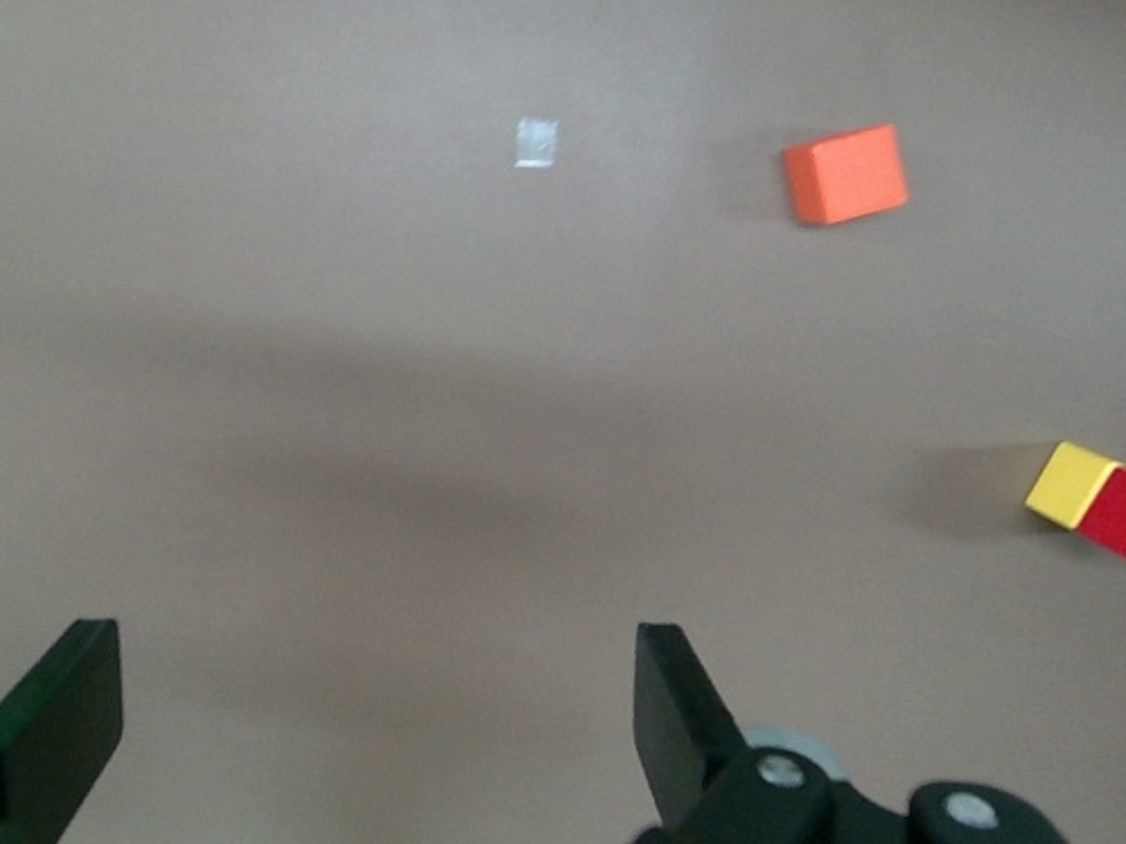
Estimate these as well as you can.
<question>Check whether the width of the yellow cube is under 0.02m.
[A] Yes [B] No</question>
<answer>[B]</answer>
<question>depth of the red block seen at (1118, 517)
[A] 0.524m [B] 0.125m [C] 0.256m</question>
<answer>[A]</answer>
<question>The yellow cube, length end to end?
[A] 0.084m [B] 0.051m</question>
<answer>[B]</answer>
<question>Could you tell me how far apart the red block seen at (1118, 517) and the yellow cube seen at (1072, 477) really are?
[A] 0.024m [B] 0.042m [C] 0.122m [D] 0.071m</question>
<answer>[B]</answer>
